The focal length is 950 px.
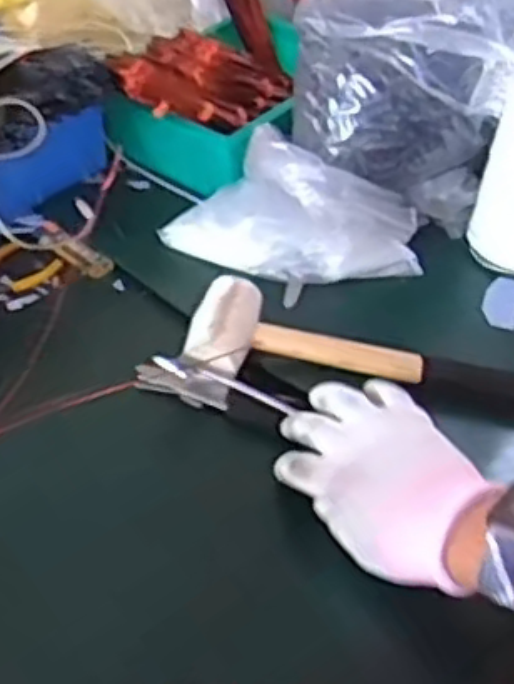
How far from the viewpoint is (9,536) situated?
2.394ft

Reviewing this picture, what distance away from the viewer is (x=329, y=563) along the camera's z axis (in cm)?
61.2

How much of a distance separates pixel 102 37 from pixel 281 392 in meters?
0.51

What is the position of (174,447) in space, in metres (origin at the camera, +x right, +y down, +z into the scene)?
(-0.063, 0.082, 0.746)

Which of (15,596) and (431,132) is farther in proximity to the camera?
(431,132)

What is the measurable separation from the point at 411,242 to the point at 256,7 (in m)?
0.35

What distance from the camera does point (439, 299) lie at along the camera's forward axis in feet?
2.67

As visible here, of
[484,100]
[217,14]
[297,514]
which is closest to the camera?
[297,514]

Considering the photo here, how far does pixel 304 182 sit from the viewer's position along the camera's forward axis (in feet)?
2.60

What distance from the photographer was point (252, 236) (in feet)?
2.65

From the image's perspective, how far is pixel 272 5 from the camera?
1070 mm

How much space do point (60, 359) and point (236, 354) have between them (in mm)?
146

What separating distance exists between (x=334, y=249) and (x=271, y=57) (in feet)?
1.10

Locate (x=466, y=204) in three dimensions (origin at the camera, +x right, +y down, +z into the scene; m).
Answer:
(0.190, -0.125, 0.851)

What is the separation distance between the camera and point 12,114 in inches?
30.00

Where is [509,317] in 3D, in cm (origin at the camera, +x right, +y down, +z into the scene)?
(21.3, -2.1, 78.6)

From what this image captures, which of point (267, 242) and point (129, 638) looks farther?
point (267, 242)

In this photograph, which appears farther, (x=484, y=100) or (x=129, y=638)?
(x=484, y=100)

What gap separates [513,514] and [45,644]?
381 mm

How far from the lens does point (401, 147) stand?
81.0cm

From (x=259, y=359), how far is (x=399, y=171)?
226 millimetres

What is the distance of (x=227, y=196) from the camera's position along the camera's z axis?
0.85 m

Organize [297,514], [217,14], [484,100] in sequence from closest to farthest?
[297,514] < [484,100] < [217,14]
